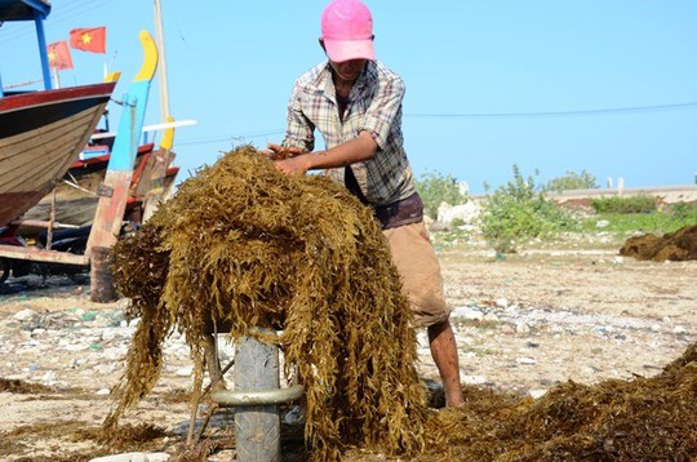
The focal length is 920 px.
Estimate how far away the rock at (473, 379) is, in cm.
661.3
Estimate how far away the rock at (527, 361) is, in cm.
750.8
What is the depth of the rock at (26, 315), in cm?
1032.4
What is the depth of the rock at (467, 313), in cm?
994.5
